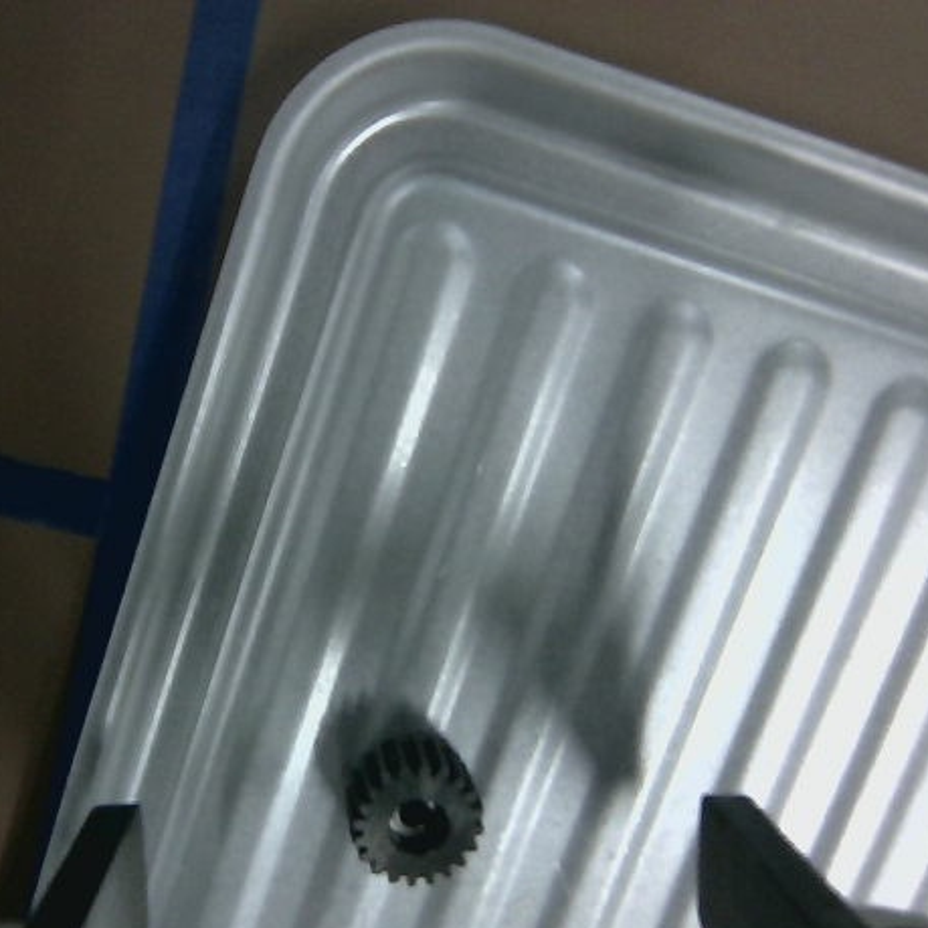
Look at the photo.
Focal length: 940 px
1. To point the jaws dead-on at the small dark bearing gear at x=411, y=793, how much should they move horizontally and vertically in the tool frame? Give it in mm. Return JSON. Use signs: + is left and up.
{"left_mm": 1, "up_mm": 11}
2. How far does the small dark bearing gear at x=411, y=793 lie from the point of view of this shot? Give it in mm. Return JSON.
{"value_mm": 148}
